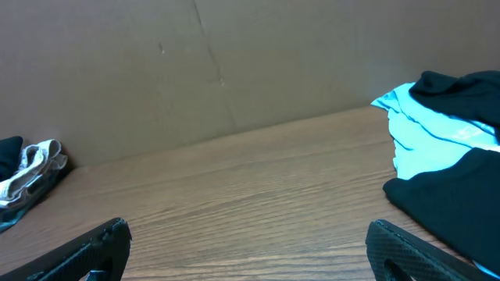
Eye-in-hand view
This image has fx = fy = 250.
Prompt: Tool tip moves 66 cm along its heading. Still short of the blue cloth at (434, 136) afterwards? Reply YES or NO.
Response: NO

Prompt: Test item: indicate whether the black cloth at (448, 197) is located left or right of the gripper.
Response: right

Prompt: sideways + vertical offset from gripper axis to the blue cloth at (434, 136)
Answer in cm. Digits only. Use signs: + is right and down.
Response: (+29.9, +9.3)

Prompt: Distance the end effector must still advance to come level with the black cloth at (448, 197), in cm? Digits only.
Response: 17.2

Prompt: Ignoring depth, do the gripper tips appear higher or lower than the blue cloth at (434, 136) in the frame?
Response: lower

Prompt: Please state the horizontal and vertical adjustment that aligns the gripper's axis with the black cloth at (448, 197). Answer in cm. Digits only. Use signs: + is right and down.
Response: (+23.8, +11.6)

